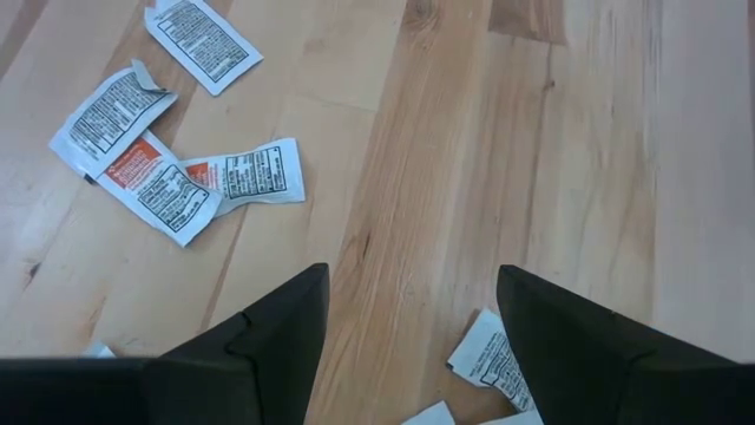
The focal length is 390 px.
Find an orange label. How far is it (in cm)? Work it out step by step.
Position in the image: (126, 170)
Opposite edges: (116, 182), (152, 146)
Span in pixels = sqrt((152 - 116)^2 + (182 - 146)^2) = 51 px
Actual span: about 2.1 cm
Distance from the camera = focal length * actual span / span in pixels = 390 * 2.1 / 51 = 16.1 cm
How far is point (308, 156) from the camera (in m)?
0.172
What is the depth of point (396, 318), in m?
0.153
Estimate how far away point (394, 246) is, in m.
0.161
